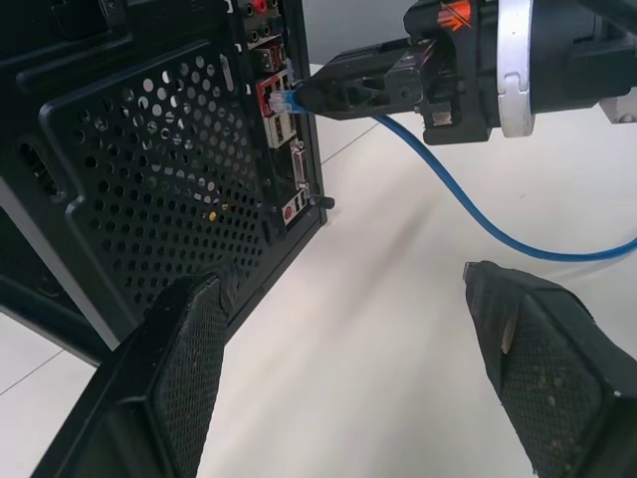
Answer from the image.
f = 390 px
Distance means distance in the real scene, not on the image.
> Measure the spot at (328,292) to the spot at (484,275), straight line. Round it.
19 centimetres
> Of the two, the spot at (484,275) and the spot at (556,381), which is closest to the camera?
the spot at (556,381)
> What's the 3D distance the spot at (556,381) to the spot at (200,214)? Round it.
19 centimetres
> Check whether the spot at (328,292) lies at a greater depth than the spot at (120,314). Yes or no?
yes
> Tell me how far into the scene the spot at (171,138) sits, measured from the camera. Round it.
18 centimetres
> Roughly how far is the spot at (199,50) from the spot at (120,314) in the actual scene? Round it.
13 centimetres
